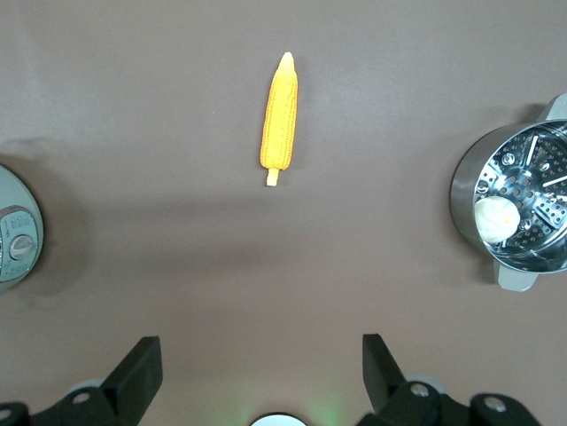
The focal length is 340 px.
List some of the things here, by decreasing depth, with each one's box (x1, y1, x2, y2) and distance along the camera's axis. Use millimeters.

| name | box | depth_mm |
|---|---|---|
| metal steamer pot | [450, 94, 567, 291] | 579 |
| white round object | [474, 196, 521, 244] | 556 |
| yellow toy corn | [260, 52, 298, 186] | 533 |

